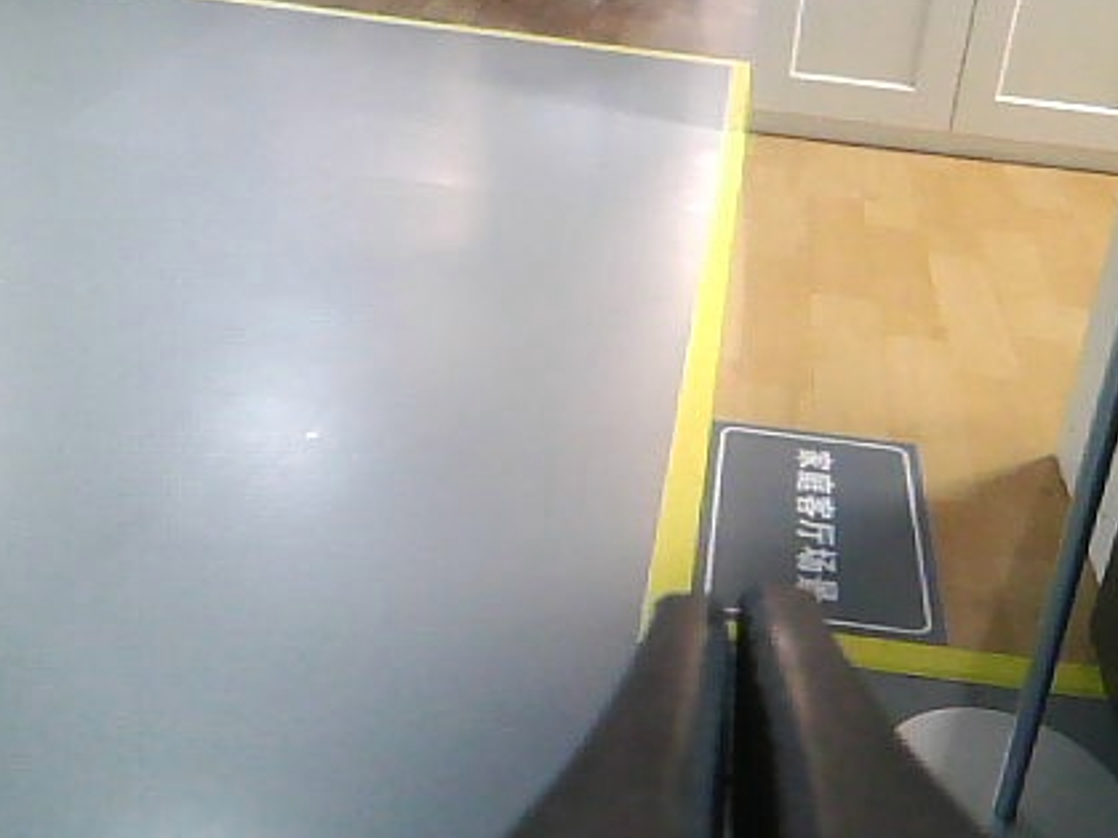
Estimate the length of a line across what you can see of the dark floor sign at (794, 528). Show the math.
Physical span ≈ 29.2 cm
Opposite edges: (706, 518), (928, 544)
Span in the image = √((928 − 706)² + (544 − 518)²) = 224 px
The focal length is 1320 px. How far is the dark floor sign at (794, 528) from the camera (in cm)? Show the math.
Distance from the camera = focal length × physical span / span in the image = 1320 × 29.2 / 224 = 172.1 cm
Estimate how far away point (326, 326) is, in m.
2.10
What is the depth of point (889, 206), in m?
2.80
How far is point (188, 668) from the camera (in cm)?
139.9
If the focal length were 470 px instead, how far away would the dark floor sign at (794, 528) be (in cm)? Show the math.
Distance from the camera = focal length × physical span / span in the image = 470 × 29.2 / 224 = 61.3 cm
